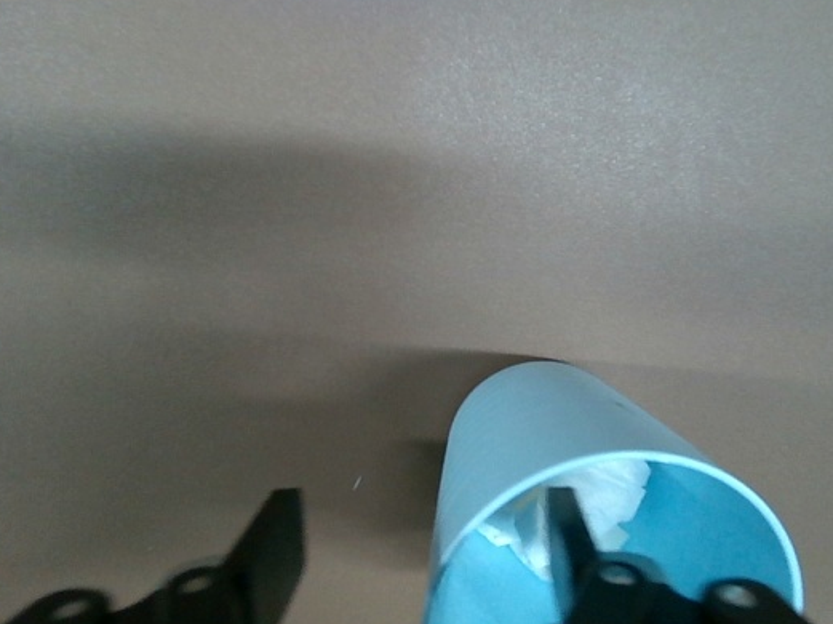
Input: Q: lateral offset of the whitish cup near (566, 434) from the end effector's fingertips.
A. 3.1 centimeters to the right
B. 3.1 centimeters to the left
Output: A
